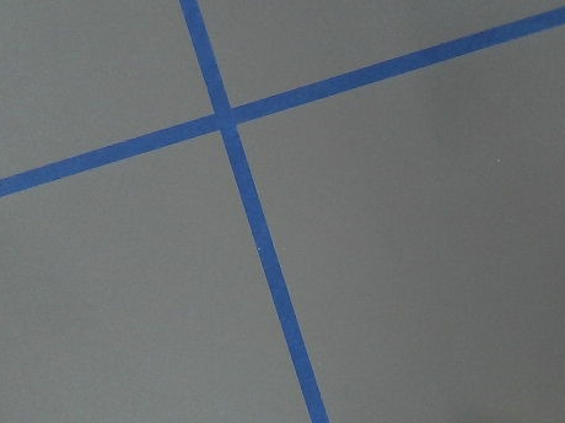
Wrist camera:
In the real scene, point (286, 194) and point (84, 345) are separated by 6 inches, point to point.
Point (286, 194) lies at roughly 14 inches from the camera.
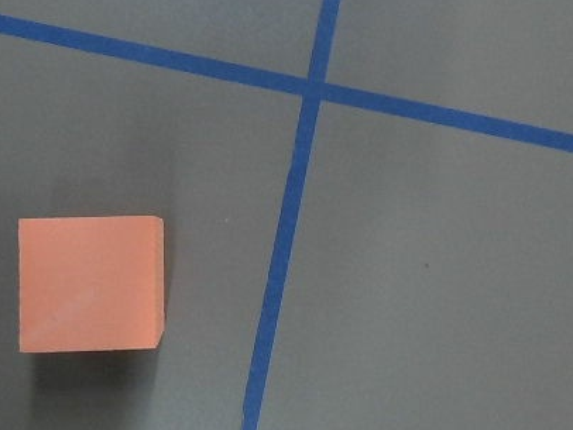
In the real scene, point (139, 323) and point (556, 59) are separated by 11 inches, point to point.
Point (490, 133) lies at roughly 15 inches from the camera.
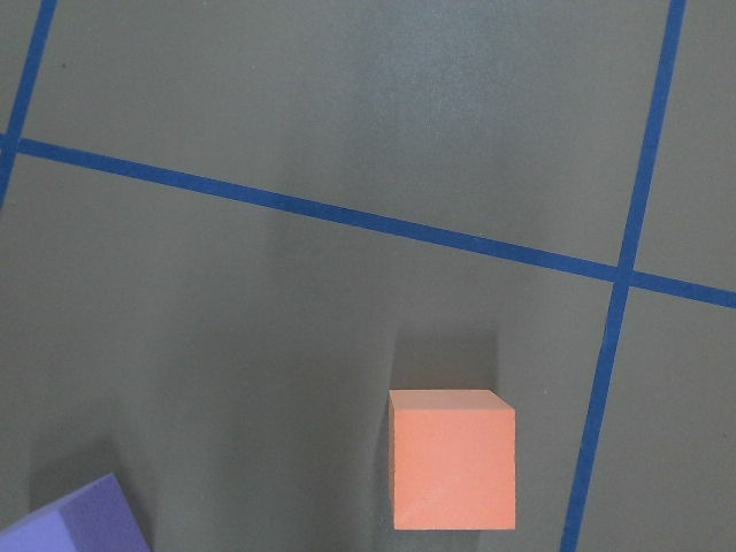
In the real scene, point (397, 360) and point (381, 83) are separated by 7 inches, point to point.
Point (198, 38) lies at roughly 14 inches from the camera.
